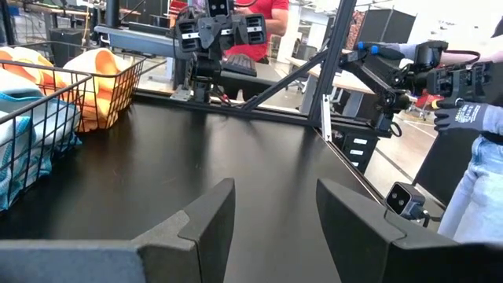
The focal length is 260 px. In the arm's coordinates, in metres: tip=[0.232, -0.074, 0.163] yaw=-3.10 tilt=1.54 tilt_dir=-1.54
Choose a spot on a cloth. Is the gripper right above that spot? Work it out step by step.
Cloth: at (49, 132)
Going straight down, the gripper lands: below the image
Gap right in the image ≈ -0.262 m
Gap up in the image ≈ 0.218 m
Image right, in the arm's axes = (cos(yaw), sin(yaw)) = (cos(-3.10), sin(-3.10)) = (-0.999, -0.042)
Image up, in the arm's axes = (-sin(yaw), cos(yaw)) = (0.042, -0.999)
Move = gap right · image right + gap up · image up = -0.262 · (-0.999, -0.042) + 0.218 · (0.042, -0.999) = (0.271, -0.207) m
New position = tip + move = (0.232, -0.074) + (0.271, -0.207) = (0.503, -0.281) m
Length of the move = √(0.271² + (-0.207)²) = 0.341 m
Lined up (within 0.02 m)? 0.341 ≥ 0.02, so no
